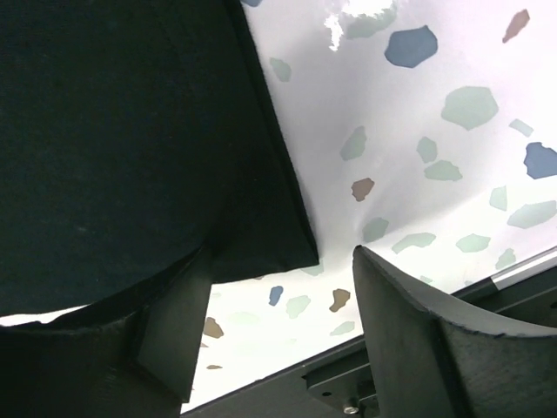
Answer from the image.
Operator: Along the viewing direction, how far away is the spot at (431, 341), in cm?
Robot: 7.1 centimetres
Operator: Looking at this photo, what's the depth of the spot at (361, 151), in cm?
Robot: 12.7 centimetres
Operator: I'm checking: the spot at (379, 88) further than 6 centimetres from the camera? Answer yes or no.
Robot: yes
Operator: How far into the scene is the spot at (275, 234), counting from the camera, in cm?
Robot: 14.7 centimetres
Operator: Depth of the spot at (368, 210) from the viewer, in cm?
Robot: 14.4 centimetres
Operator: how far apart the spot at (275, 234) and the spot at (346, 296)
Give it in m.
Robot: 0.060 metres
